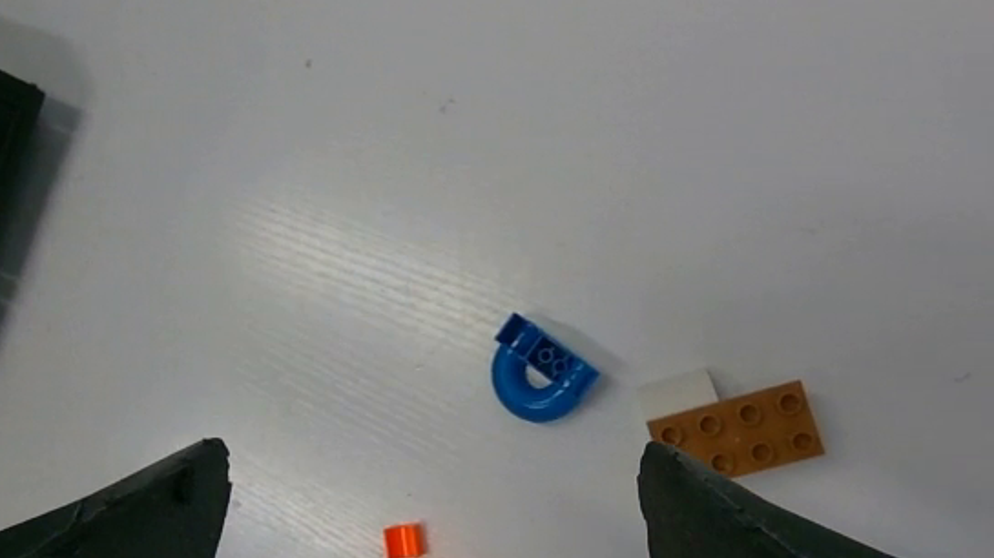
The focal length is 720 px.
1. Judging by the photo, are the gripper fingertips left of the blue arch at <540, 378> or right of it?
Left
2. When the brown plate at <746, 429> is moved to the blue arch at <540, 378>, does it go right or left in the photo?
Left
